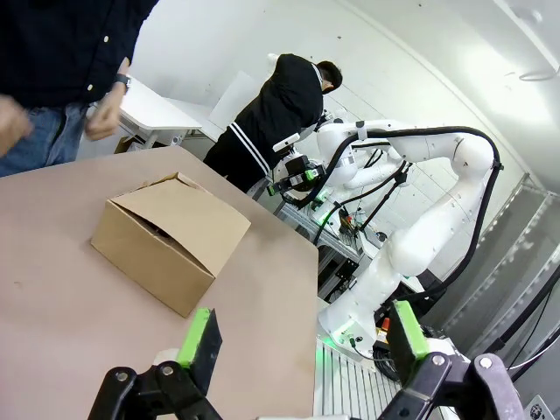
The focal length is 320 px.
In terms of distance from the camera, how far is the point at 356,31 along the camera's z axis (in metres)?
2.86

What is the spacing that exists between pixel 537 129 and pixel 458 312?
2.13 m

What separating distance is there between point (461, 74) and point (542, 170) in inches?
62.81

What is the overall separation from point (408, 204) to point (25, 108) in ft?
11.36

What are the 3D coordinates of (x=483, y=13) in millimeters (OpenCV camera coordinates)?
(1528, -1517, 1676)

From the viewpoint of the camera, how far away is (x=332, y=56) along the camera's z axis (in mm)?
2978

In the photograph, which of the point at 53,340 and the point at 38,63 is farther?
the point at 38,63

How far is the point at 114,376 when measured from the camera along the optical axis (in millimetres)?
87

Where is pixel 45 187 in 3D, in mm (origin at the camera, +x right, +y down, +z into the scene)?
(-384, -44, 416)

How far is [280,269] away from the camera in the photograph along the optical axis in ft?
2.44

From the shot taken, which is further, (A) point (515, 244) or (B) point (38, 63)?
(A) point (515, 244)

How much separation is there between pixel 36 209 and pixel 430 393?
1.646 ft

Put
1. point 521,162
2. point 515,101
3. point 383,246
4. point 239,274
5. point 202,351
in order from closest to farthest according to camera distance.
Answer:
1. point 202,351
2. point 239,274
3. point 383,246
4. point 515,101
5. point 521,162

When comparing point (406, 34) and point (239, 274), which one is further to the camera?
point (406, 34)

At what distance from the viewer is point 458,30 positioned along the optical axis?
2074 mm

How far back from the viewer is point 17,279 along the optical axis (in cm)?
26.6

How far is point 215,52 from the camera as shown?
2802 millimetres

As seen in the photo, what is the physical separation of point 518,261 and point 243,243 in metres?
3.10

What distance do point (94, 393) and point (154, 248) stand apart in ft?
0.66

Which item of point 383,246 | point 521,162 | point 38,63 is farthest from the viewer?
point 521,162

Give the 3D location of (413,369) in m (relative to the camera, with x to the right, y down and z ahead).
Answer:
(0.047, 0.055, 0.097)

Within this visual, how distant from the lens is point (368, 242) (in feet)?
7.15

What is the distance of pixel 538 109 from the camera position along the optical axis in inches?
82.03
